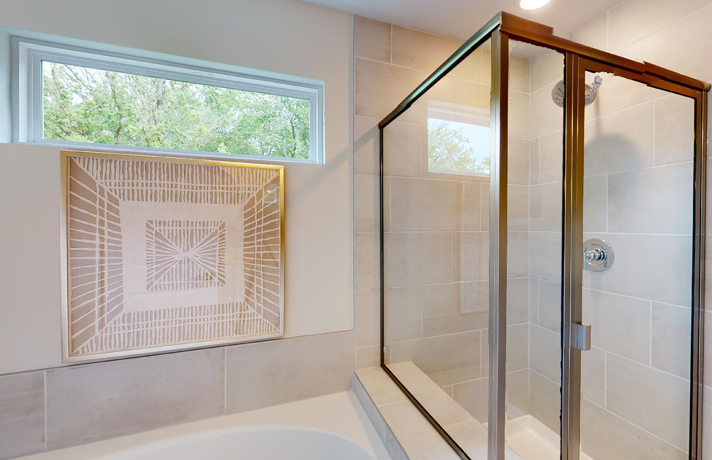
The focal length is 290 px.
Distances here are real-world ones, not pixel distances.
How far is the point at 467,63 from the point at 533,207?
48 centimetres

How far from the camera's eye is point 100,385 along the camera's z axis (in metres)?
1.11

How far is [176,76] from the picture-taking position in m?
1.28

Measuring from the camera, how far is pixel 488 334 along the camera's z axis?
32.4 inches

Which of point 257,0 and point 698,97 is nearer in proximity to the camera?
point 698,97

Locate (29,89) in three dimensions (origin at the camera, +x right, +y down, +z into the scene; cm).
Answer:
(-125, -54, 111)

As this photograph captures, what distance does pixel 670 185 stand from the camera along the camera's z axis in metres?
1.04

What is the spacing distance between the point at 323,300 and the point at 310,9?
137 centimetres

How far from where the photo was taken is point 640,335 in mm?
1057

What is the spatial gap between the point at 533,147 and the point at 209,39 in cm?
132

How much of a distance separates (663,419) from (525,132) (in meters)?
1.16

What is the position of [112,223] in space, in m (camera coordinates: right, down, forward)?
(-0.94, -0.02, 1.12)

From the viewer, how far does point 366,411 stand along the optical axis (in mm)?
1284

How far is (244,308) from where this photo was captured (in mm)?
1280

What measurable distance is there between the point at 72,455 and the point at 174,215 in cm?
93

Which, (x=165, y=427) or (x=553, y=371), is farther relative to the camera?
(x=165, y=427)

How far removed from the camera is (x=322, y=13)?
1.37 meters

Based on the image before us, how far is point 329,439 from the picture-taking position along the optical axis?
1.15 m

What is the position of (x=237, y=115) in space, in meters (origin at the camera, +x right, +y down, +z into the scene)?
(-0.56, -0.54, 1.37)

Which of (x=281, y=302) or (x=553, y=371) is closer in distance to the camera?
(x=553, y=371)

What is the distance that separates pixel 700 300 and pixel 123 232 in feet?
7.09
